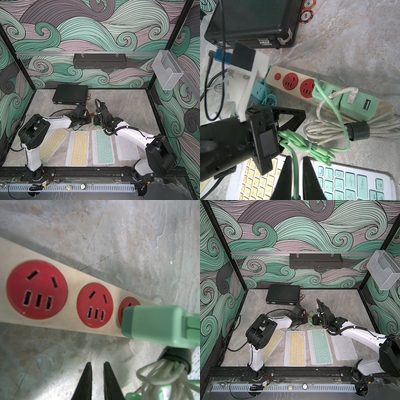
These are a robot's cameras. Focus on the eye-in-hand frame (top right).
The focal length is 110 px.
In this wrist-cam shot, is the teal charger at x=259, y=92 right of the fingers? no
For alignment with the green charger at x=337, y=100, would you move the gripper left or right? right
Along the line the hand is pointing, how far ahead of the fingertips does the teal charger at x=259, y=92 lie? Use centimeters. 18.2
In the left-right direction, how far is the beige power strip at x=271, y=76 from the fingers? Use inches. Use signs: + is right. -2.3
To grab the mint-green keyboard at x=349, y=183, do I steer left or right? right
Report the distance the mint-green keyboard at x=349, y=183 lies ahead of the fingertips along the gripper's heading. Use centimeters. 4.5
